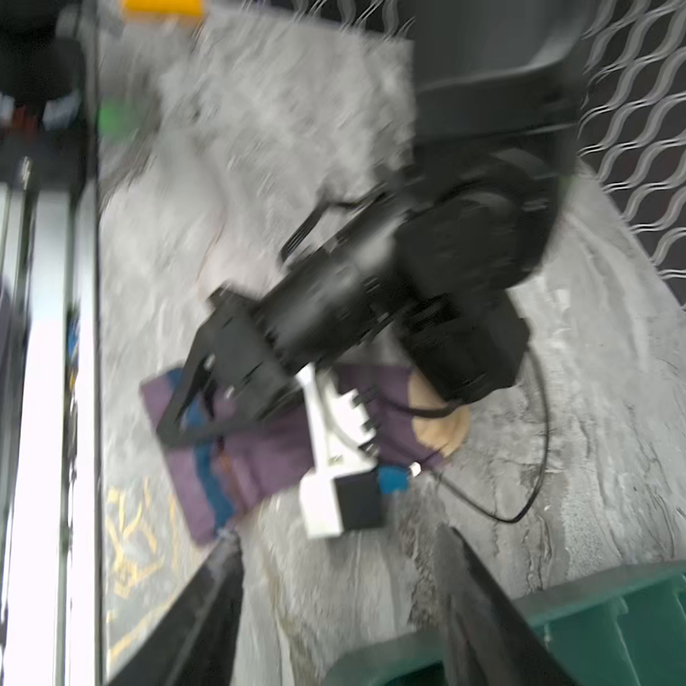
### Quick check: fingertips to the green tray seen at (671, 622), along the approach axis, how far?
The gripper's remaining advance to be level with the green tray seen at (671, 622) is 82 mm.

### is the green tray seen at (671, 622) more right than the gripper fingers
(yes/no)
Yes.

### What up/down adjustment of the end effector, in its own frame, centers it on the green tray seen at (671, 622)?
The TCP, moving up or down in gripper coordinates to center on the green tray seen at (671, 622), needs to go 186 mm down.

